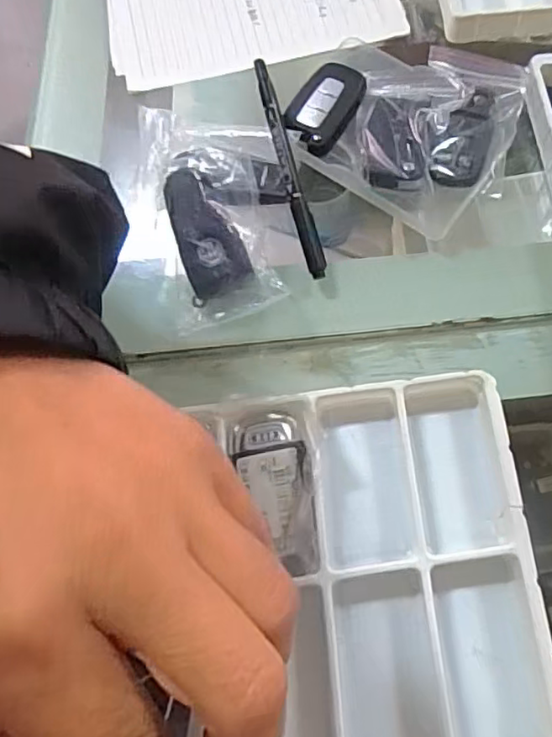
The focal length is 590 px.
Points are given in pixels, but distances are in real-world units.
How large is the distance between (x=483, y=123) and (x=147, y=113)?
0.212 meters

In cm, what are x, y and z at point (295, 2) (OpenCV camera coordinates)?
(1.5, -27.1, 40.5)

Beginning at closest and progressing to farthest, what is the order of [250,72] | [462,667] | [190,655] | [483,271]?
1. [190,655]
2. [462,667]
3. [483,271]
4. [250,72]

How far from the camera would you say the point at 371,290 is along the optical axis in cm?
34.5

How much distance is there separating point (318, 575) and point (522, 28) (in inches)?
14.63

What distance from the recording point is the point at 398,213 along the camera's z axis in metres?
0.348

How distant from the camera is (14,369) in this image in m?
0.160

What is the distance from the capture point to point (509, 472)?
287 millimetres

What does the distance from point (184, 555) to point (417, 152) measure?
27.2 centimetres

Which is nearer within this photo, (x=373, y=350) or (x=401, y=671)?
(x=401, y=671)

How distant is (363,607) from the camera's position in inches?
11.90

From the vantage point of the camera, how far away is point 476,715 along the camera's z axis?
283mm

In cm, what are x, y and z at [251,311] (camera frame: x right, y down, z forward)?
(-1.1, -3.5, 34.4)

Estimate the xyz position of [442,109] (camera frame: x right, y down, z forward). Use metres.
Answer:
(0.107, -0.166, 0.345)

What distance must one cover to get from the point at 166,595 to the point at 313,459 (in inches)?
6.64

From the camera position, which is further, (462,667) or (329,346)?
(329,346)

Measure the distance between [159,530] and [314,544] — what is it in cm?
16.6

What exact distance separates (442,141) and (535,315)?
12.3 cm

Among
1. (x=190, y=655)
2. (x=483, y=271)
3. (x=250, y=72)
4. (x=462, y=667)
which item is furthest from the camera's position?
(x=250, y=72)

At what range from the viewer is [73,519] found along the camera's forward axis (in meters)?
0.135

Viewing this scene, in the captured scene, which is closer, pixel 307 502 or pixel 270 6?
pixel 307 502

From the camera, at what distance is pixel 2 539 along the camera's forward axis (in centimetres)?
13.2

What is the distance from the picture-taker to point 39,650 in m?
0.126
